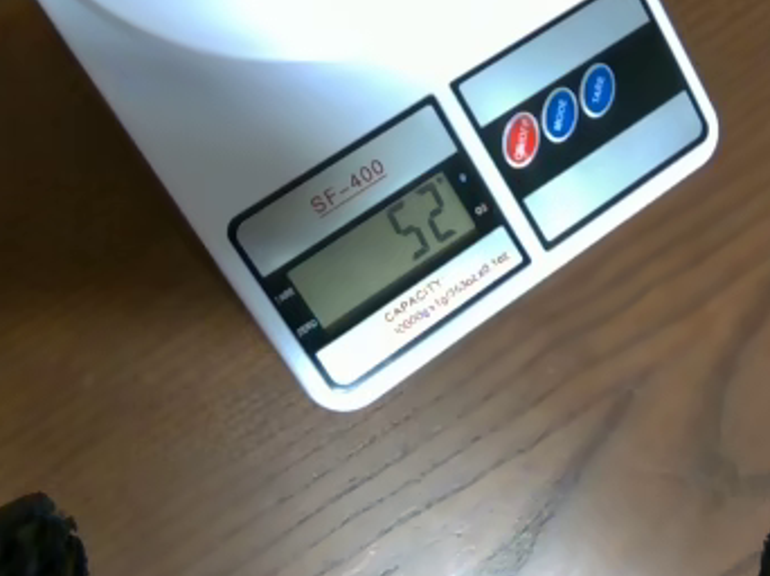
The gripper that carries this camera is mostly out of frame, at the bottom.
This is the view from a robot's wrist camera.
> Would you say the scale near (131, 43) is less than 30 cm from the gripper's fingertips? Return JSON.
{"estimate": true}
